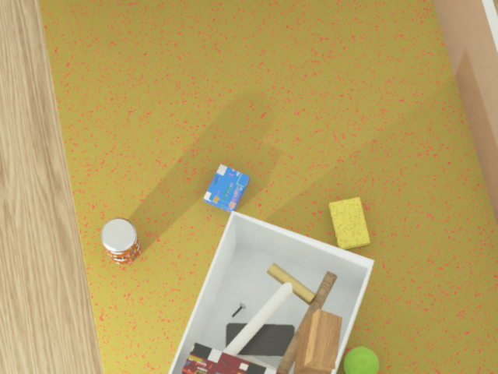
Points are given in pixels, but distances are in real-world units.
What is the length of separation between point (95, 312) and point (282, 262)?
414 millimetres

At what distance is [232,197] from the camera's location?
9.127 ft

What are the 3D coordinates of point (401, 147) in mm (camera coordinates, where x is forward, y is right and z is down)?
(2841, 338, -87)

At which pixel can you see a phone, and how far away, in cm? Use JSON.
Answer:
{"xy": [263, 340], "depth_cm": 263.9}

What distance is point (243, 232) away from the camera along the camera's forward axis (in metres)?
2.670

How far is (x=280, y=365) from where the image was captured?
255.7cm

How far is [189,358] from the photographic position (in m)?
2.487

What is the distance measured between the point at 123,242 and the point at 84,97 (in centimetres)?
40.4

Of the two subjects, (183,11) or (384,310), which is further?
(183,11)

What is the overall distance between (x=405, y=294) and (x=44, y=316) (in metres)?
1.141

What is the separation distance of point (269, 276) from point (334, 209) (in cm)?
20.3

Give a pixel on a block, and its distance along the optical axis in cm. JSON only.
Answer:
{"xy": [318, 344], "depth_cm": 247.5}

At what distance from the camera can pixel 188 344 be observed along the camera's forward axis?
2.566 metres

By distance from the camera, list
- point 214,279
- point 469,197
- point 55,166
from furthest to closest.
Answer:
point 55,166
point 469,197
point 214,279

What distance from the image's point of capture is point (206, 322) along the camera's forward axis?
2.720 meters

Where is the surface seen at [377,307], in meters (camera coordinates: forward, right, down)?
(2.727, 0.275, 0.256)

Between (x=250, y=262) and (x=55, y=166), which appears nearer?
(x=250, y=262)

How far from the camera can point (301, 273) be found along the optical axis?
275.1cm

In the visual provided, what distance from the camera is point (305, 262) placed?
8.904 feet
